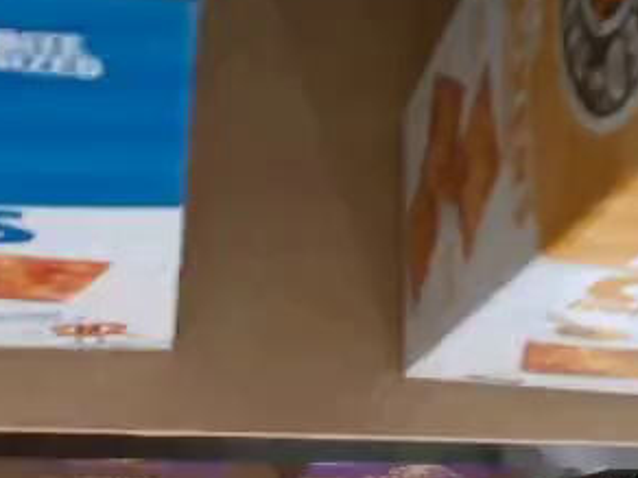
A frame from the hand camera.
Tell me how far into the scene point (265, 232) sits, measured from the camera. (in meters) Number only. 0.347
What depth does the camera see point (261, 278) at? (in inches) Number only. 13.5
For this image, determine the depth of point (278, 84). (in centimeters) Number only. 35.8
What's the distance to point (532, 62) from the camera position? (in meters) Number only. 0.227
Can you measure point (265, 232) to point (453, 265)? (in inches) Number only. 3.1
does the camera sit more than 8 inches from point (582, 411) Yes
